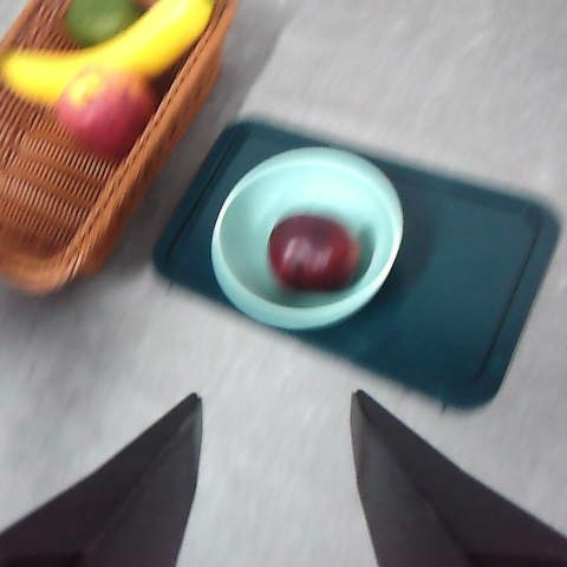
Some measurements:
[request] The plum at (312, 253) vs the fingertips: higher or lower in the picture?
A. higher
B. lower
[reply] A. higher
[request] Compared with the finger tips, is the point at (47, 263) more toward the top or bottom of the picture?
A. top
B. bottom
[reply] A. top
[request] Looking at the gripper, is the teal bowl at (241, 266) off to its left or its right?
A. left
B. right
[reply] A. left
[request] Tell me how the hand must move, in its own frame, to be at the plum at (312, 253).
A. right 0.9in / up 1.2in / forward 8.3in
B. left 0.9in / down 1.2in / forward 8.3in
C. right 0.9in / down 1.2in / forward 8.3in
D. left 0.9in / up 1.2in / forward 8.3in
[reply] C. right 0.9in / down 1.2in / forward 8.3in
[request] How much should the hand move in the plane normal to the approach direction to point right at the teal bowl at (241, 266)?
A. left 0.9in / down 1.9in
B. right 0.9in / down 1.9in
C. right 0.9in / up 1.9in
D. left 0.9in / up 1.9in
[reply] A. left 0.9in / down 1.9in
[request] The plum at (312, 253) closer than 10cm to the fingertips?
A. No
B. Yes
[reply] A. No
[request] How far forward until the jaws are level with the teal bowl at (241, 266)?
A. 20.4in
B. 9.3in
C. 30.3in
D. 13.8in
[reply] B. 9.3in
